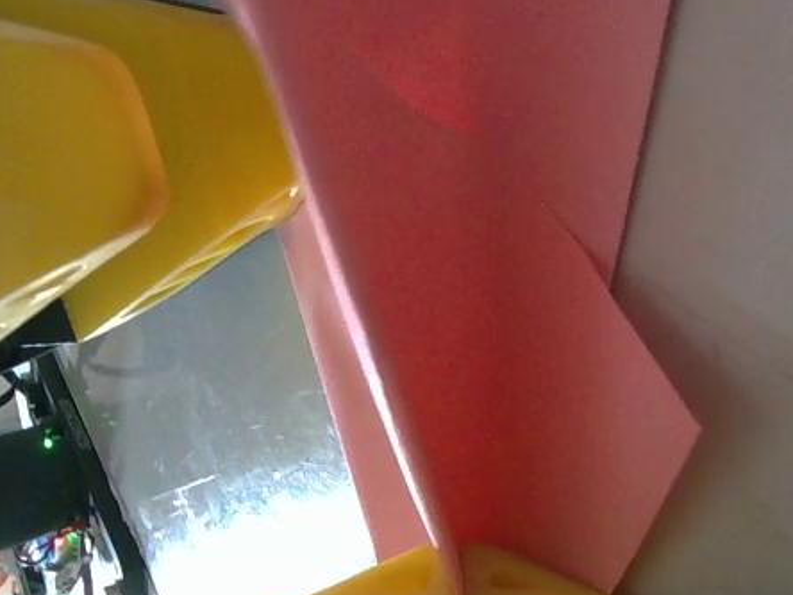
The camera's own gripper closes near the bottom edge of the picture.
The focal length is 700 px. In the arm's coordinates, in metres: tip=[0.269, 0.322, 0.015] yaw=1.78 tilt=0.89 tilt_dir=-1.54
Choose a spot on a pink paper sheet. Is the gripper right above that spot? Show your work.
Pink paper sheet: pixel (461, 50)
Where the gripper would land: (485, 567)
Gap right in the picture: about 0.004 m
Gap up in the picture: about 0.066 m
Picture right, in the arm's axes = (cos(yaw), sin(yaw)) = (cos(1.78), sin(1.78)) = (-0.208, 0.978)
Picture up, in the arm's axes = (-sin(yaw), cos(yaw)) = (-0.978, -0.208)
Move = gap right * picture right + gap up * picture up = 0.004 * (-0.208, 0.978) + 0.066 * (-0.978, -0.208) = (-0.065, -0.010) m
Target = tip + move = (0.269, 0.322) + (-0.065, -0.010) = (0.204, 0.312) m
Length of the move = sqrt((-0.065)^2 + (-0.010)^2) = 0.066 m
Lined up (within 0.02 m)? 0.066 >= 0.02, so no
